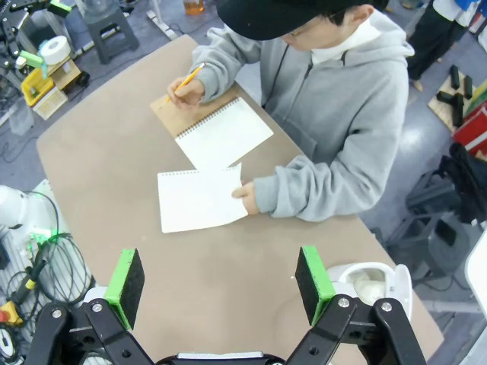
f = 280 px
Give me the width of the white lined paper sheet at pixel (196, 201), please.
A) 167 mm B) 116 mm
A
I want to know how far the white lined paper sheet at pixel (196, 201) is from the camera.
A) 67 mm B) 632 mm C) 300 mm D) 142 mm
B
